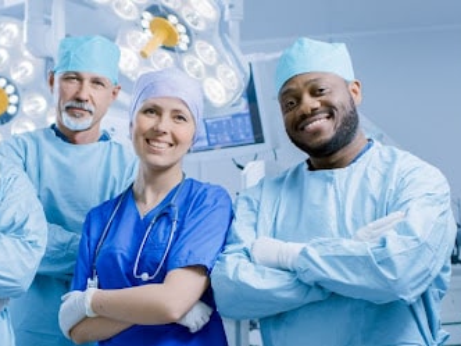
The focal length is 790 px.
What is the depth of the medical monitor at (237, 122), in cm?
270.9
